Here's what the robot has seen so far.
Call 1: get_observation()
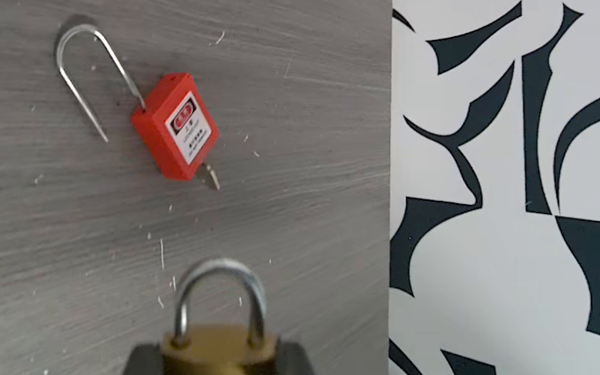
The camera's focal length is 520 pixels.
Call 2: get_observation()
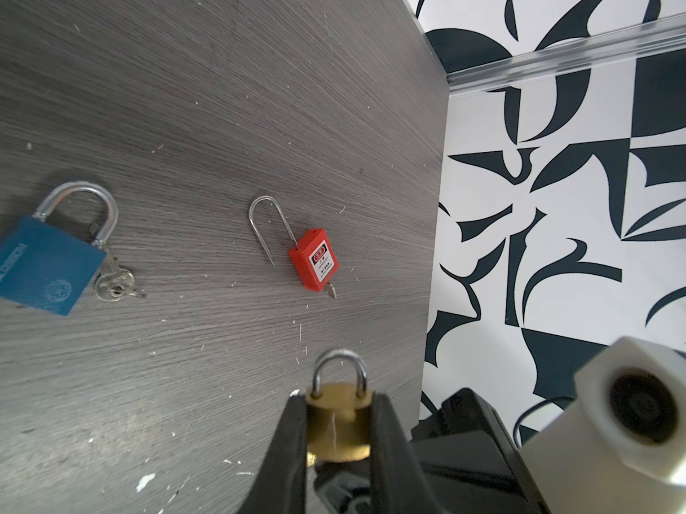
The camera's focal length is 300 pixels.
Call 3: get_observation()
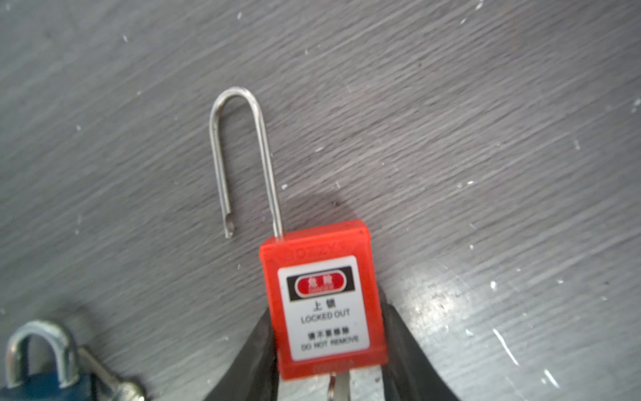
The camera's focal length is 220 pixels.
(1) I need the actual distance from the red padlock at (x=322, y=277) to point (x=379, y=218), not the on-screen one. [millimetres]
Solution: 35 mm
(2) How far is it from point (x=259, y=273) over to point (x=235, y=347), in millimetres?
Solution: 35 mm
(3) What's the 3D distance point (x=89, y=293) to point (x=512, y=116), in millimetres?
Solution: 203 mm
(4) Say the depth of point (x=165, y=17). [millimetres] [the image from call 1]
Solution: 293 mm
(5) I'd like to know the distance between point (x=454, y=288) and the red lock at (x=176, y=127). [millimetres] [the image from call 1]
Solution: 494 mm
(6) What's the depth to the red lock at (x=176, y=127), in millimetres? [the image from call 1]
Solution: 282 mm
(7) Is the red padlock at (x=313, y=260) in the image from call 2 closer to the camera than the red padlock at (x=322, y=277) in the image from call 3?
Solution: no
